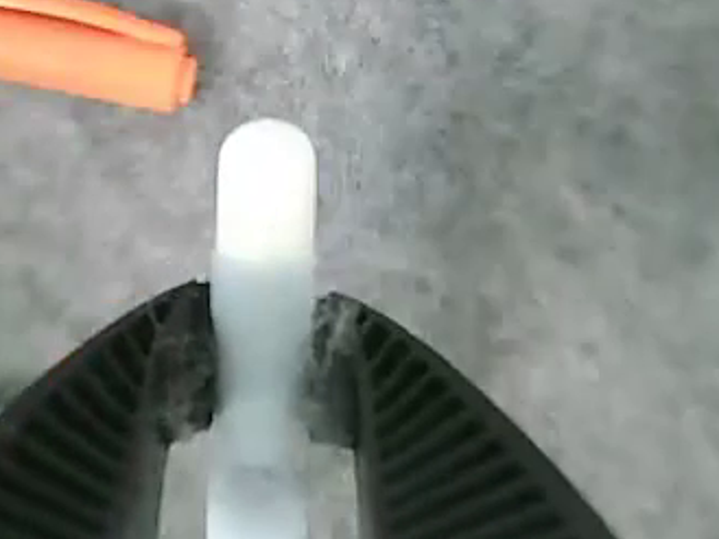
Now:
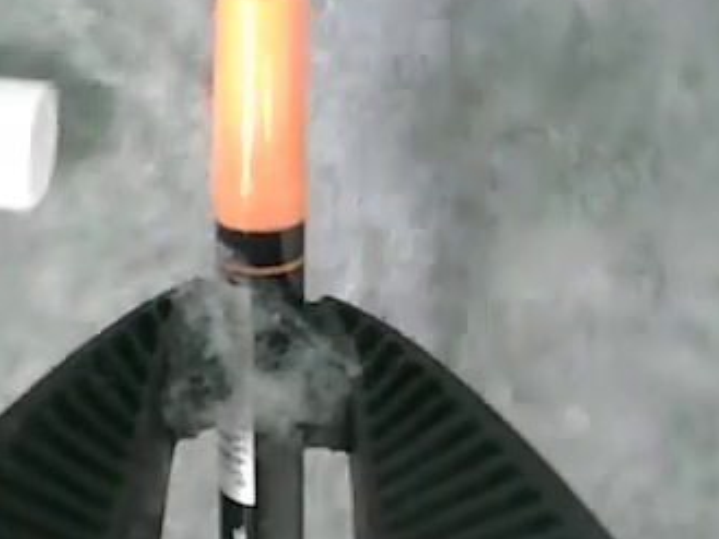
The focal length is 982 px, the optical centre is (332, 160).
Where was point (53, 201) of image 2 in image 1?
hidden
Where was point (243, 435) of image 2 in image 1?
moved
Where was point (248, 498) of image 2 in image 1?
moved
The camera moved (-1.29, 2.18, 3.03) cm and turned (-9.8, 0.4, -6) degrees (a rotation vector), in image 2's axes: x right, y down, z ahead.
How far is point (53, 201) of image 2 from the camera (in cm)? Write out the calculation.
In image 1: hidden, so can't triangulate
Depth by eye ≈ 16.8 cm
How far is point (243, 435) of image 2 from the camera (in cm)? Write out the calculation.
In image 1: it moved, so can't triangulate
Depth by eye ≈ 11.5 cm
